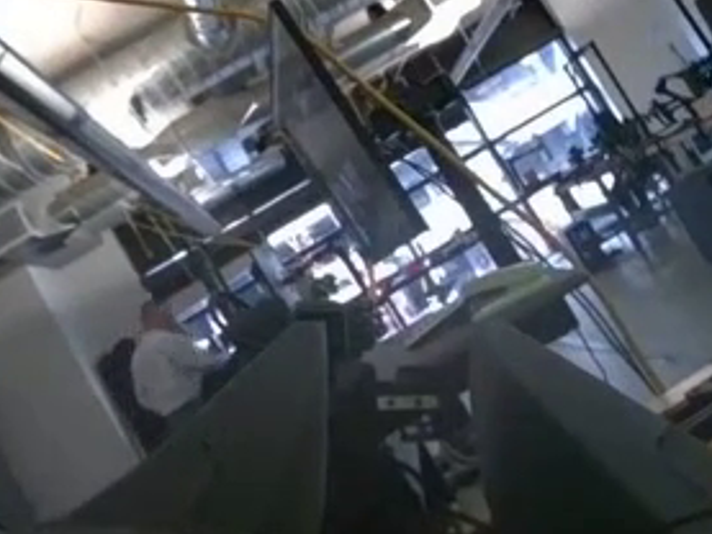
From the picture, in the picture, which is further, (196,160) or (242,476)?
(196,160)

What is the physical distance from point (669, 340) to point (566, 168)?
125.9 cm

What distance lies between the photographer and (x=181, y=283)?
4825 mm

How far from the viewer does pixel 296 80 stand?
46.16 inches

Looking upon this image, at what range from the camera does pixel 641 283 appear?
5.072 metres

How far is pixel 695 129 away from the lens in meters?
4.374

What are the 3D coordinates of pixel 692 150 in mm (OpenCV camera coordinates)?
(1763, -620, 4392)

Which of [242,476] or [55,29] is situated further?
[55,29]

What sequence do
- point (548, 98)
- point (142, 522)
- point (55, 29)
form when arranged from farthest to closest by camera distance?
point (548, 98) → point (55, 29) → point (142, 522)

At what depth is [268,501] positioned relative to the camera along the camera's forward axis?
0.063 meters

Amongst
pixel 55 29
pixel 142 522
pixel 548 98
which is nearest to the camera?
pixel 142 522

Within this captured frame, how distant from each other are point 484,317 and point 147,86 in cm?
355.2

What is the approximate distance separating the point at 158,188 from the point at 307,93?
338.2 centimetres

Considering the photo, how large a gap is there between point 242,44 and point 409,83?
109.7 cm

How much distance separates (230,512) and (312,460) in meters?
0.020

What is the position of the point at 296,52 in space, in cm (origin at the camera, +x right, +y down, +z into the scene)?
(-8.0, -28.7, 109.3)

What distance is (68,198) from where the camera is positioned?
4.869 m

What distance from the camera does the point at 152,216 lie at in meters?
4.918

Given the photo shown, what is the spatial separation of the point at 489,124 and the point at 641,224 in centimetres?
101.5

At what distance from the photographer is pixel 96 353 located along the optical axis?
4850 millimetres

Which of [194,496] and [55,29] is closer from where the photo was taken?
[194,496]

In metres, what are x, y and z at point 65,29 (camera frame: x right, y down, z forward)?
(-1.366, -1.116, 3.794)

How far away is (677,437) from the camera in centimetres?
7.4
